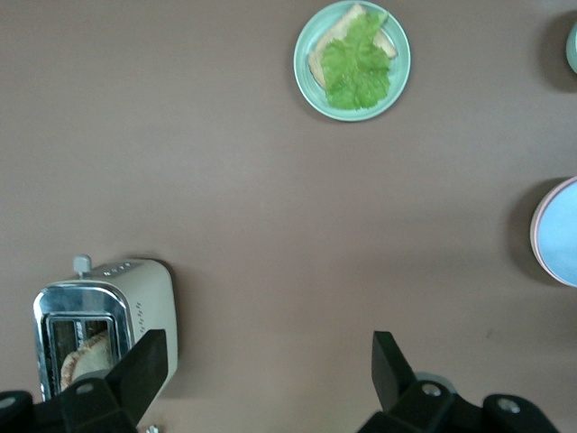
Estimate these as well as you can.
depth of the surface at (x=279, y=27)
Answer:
It's about 61.2 centimetres away.
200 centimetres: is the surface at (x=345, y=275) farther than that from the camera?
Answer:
No
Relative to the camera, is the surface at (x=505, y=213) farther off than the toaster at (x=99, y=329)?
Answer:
Yes
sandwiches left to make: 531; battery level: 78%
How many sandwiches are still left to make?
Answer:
There are 531 sandwiches left to make.
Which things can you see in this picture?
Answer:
I can see a toaster with bread in it, a plate holding bread and a green leaf, a light blue round dish, part of another round teal item at the edge, and two black gripper fingers.
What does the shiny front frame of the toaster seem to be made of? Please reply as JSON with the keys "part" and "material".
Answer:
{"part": "toaster front frame", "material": "metal"}
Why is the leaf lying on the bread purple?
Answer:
The leaf on the bread is actually green, not purple.
